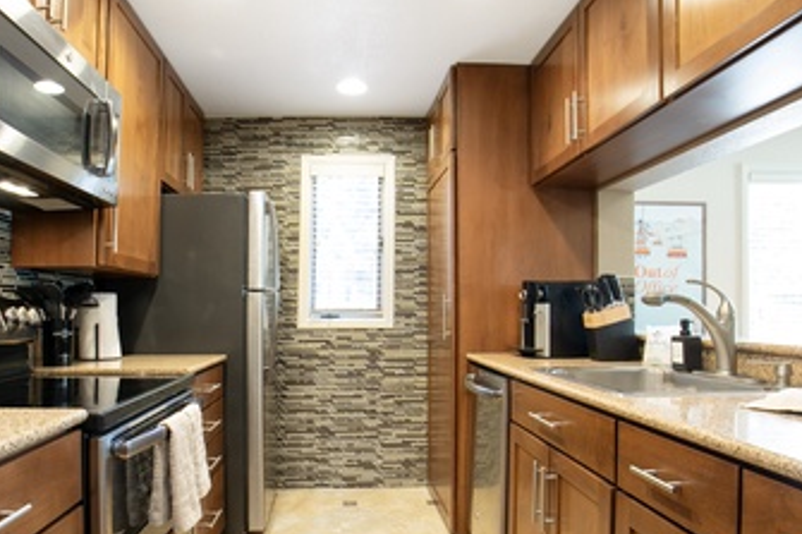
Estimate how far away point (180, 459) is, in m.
1.370
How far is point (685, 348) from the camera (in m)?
1.721
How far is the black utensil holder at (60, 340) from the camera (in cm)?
192.8
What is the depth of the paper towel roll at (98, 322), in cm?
212.3
